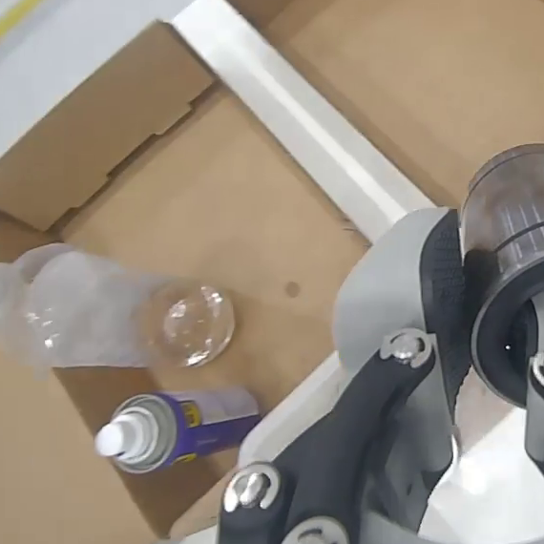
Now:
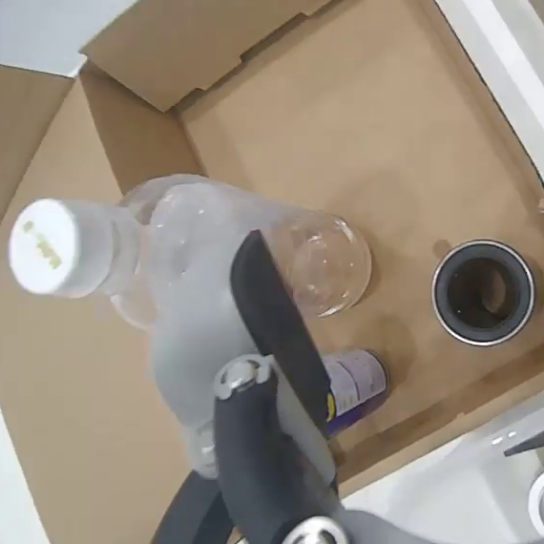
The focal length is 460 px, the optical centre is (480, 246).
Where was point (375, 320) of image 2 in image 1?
[242, 358]
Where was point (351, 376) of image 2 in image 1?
[220, 401]
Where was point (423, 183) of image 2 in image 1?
[266, 239]
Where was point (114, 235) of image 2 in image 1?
[2, 283]
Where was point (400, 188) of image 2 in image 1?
[248, 247]
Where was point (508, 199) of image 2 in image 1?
[331, 234]
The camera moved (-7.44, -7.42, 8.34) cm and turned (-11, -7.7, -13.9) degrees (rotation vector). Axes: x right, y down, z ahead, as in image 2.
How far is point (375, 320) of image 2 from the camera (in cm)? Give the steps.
Same point in image 1: (242, 358)
Lens distortion: small
With the camera's turn undone = (242, 358) rotated by (11, 7.7, 13.9) degrees = (310, 216)
Shift in y = 216 - 320 = -104 px
Pixels from centre = 216 - 246 = -30 px
Depth = (focal length * move down - pixels from centre * move ahead) / shift = (460 * (-7.42) - (-30) * 8.34) / (-104) = (-3413.2 - (-250.2)) / (-104) = -3163 / (-104) = 30.4 cm
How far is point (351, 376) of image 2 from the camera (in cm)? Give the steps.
Same point in image 1: (220, 401)
Lens distortion: too large to triangulate
Estimated depth ≈ 25.4 cm
